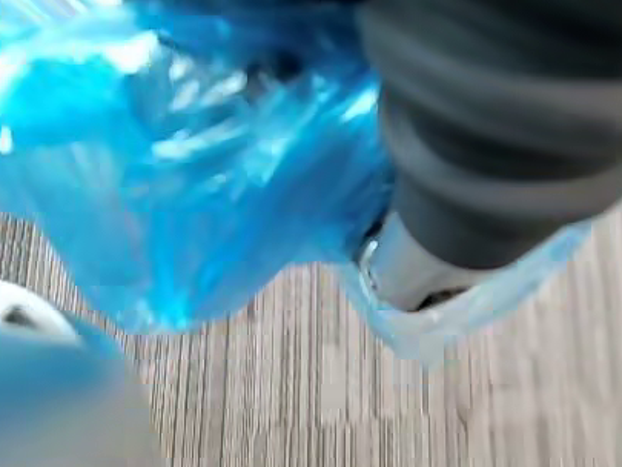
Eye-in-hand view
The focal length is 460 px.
- Which is farther out, point (608, 183) or point (332, 453)?
= point (332, 453)
- Depth estimate for point (484, 5), please. (Unit: metres) Number only.
= 0.047
- Determine whether point (251, 412) is located at a distance greater than 1 meter from the camera. (Y/N)
= N
- From this vantage point, how far off is point (195, 427), in metres? Number only.
= 0.571
- Camera-to-point (295, 327) range, in metres? Number only.
= 0.656
